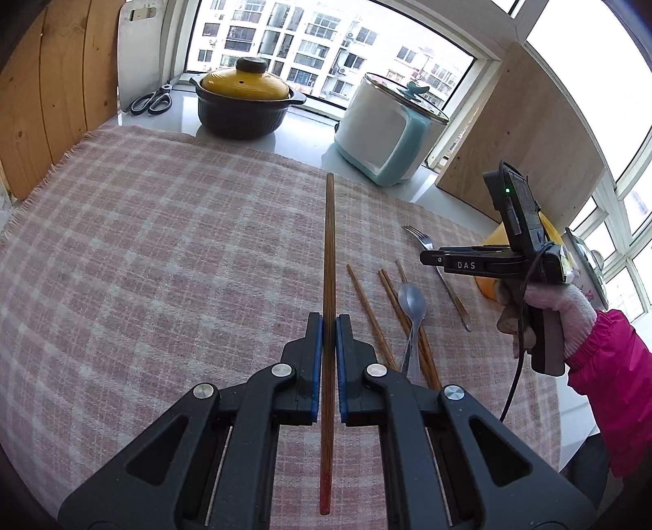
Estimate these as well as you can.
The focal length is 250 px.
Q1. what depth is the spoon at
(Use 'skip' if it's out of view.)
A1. 24.9 cm

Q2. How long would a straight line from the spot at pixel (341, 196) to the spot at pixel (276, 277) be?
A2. 16.4 cm

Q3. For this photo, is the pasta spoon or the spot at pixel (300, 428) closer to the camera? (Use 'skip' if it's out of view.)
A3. skip

